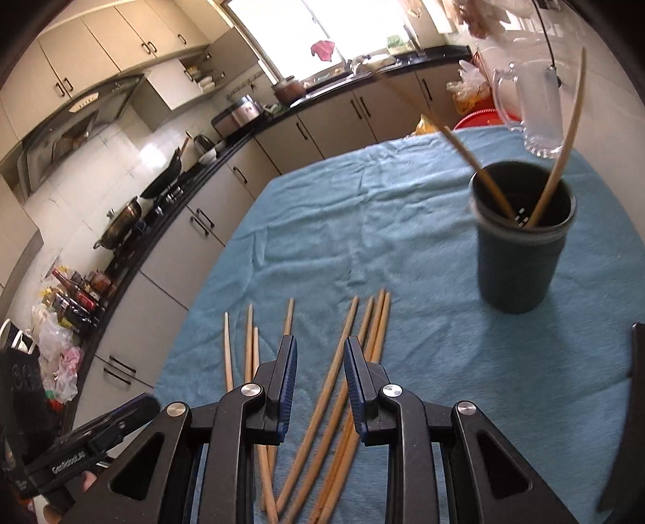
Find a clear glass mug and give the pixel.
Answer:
(532, 109)

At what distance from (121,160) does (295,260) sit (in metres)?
1.619

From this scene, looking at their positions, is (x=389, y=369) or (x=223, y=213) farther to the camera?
(x=223, y=213)

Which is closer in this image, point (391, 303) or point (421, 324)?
point (421, 324)

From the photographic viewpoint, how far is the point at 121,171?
109.0 centimetres

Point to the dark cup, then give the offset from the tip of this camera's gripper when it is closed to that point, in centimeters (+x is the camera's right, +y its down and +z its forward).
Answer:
(522, 250), offset (12.2, -5.3, -1.9)

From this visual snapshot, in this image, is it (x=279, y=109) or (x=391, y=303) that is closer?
(x=391, y=303)

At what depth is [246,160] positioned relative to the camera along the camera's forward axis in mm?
1365

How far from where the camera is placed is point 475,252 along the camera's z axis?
0.698ft

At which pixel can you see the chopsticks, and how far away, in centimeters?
(373, 323), 22.2 centimeters

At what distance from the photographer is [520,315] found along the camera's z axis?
154 millimetres

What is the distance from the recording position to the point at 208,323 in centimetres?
35.1

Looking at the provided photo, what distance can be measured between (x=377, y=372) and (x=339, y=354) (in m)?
0.134

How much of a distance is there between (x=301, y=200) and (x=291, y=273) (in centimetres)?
18.7

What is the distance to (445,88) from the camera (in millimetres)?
862

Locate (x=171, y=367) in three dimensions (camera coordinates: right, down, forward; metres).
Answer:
(-0.235, 0.142, 0.330)

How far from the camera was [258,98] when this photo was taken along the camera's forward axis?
1619 mm

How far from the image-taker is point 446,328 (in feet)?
0.611

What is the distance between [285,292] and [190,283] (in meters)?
0.888

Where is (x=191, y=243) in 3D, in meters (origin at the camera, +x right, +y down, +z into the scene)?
(-0.584, -0.165, 1.036)
